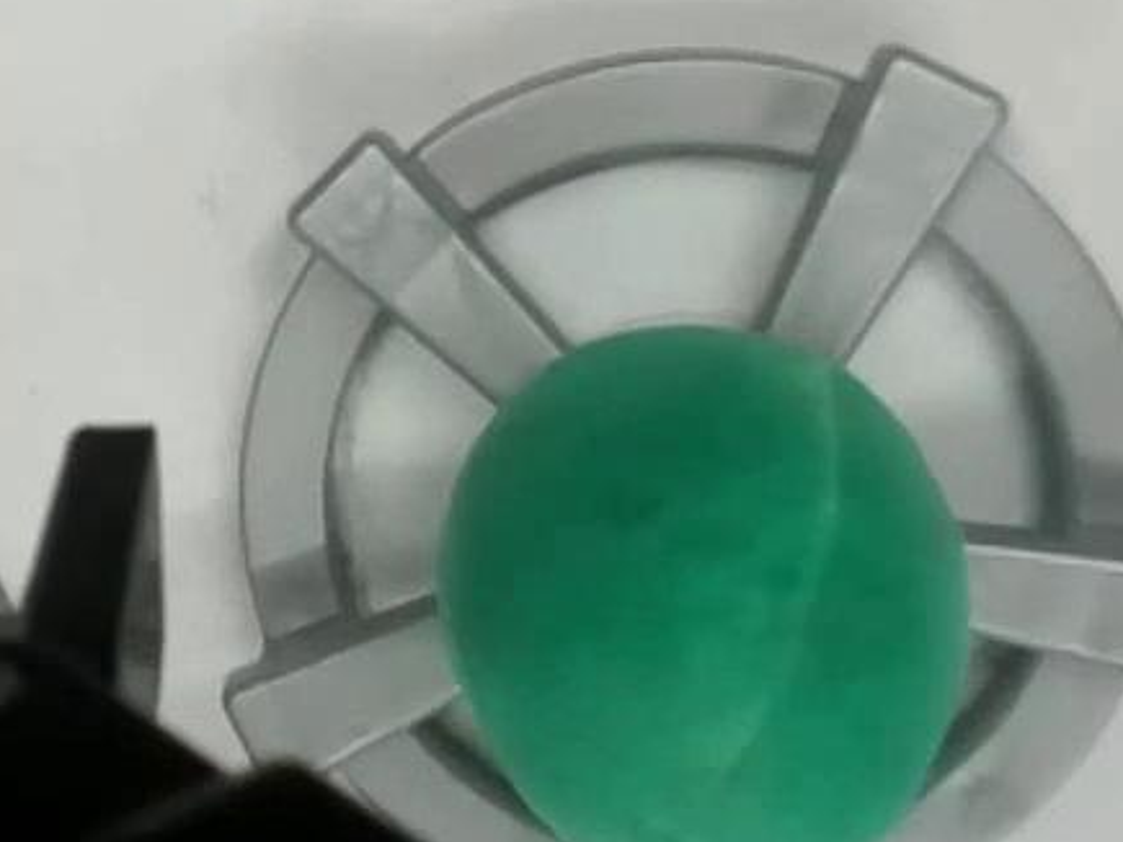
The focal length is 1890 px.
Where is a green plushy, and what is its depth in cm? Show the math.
Location: (711, 603)
Endpoints: (437, 606), (971, 606)
Span in the image = 971 − 437 = 534 px
Real span ≈ 6.6 cm
Distance from the camera = focal length × real span ÷ span in the image = 1890 × 6.6 ÷ 534 = 23.4 cm
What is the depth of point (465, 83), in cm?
28.9
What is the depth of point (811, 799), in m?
0.22
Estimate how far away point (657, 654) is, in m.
0.22
